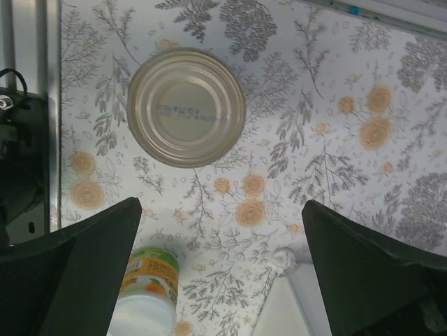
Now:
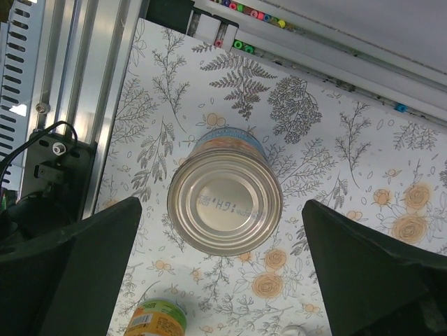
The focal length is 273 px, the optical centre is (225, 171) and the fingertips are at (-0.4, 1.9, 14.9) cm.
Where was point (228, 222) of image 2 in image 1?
[194, 130]
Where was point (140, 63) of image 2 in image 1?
out of view
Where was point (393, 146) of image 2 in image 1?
[351, 50]
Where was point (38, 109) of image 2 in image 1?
out of view
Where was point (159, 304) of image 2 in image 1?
[148, 251]
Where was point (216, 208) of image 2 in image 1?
[180, 117]
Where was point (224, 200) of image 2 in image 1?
[185, 107]
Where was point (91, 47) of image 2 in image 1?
out of view
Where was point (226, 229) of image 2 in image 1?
[193, 139]
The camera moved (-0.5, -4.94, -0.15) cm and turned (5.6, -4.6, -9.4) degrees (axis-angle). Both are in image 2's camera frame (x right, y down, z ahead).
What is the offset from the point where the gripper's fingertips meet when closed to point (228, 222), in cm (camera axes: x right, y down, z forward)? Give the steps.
In image 1: (194, 130)
Lens distortion: small
Corrected for the turn = (194, 130) rotated by (-5.6, 4.6, 9.4) degrees = (221, 154)
Parallax in y = 154 - 222 = -68 px
Pixels from centre = 154 - 171 = -17 px
Depth = (focal length * move down - pixels from centre * move ahead) / parallax = (273 * (-4.94) - (-17) * (-0.15)) / (-68) = (-1348.62 - 2.55) / (-68) = -1351.17 / (-68) = 19.9 cm
Right of the camera = (x - centre x) * depth / focal length = (228 - 225) * 19.9 / 273 = 0.2 cm
Down from the camera = (y - centre y) * depth / focal length = (222 - 171) * 19.9 / 273 = 3.7 cm
From the fingertips = (right, down, depth) - fingertips = (0.2, 3.7, 19.9) - (-0.4, 1.9, 14.9) = (0.6, 1.8, 5.0) cm
Would closing now pinch that exact spot? no
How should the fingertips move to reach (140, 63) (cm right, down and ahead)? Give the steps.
In image 1: out of view, so can't triangulate
Depth by eye ≈ 27.4 cm
Right of the camera ≈ -8.6 cm
Down from the camera ≈ -11.0 cm
From the fingertips = (right, down, depth) - fingertips = (-8.6, -11.0, 27.4) - (-0.4, 1.9, 14.9) = (-8.2, -12.9, 12.5) cm
Would closing now pinch that exact spot? no
